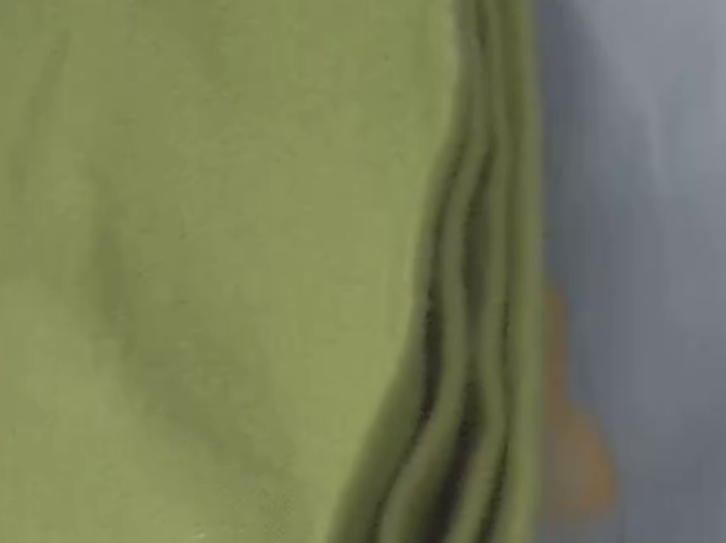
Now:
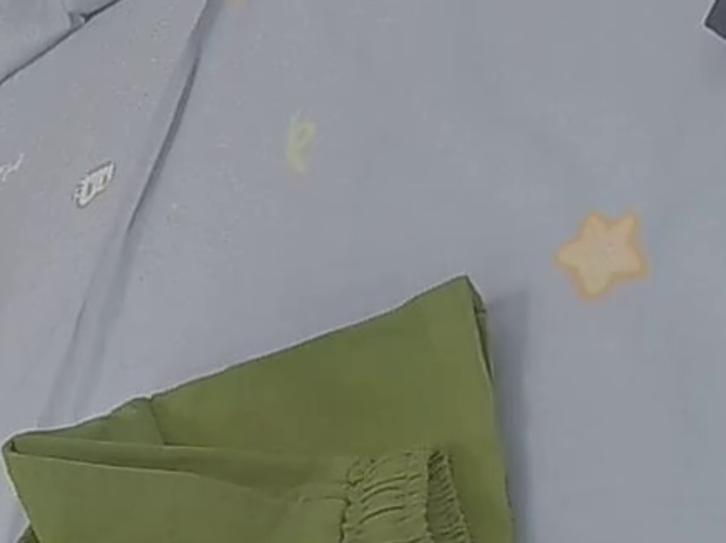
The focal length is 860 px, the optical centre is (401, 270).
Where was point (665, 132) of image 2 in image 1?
out of view
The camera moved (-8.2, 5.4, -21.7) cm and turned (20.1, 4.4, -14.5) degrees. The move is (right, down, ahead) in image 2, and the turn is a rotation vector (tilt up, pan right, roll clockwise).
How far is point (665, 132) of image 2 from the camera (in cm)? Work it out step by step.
Same point in image 1: out of view, so can't triangulate
Estimated depth ≈ 31.9 cm
